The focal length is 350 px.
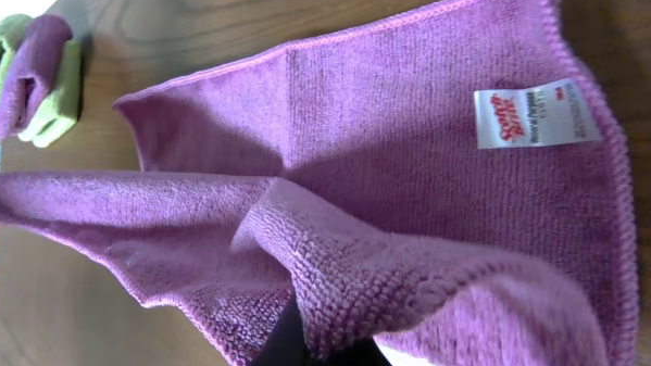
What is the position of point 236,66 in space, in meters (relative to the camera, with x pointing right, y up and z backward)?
(-0.054, 0.071, -0.212)

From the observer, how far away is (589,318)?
0.328 feet

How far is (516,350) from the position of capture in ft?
0.348

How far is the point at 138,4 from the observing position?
33.1 cm

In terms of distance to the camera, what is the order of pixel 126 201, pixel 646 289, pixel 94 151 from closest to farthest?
pixel 646 289 < pixel 126 201 < pixel 94 151

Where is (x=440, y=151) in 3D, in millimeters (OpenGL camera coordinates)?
(46, 13, -141)

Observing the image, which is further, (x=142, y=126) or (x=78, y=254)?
(x=78, y=254)

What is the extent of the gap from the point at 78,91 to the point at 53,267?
0.235 metres

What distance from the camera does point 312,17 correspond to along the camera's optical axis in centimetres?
19.1

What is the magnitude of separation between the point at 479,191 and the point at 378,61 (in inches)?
2.89

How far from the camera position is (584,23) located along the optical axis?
11.7 cm

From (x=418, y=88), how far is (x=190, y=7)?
0.702 feet

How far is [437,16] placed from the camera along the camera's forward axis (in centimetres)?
14.2

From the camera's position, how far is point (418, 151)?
0.147 m

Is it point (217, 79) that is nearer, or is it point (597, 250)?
point (597, 250)

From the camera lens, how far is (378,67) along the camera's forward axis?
16.0cm

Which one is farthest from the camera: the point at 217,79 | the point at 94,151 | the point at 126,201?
the point at 94,151

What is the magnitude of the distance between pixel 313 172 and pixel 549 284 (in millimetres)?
110

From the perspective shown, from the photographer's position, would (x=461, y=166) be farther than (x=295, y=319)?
Yes

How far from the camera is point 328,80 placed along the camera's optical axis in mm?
177

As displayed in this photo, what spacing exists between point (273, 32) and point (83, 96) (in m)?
0.333

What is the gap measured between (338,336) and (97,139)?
16.12 inches

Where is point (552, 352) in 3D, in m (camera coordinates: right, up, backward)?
(0.064, -0.048, -0.100)
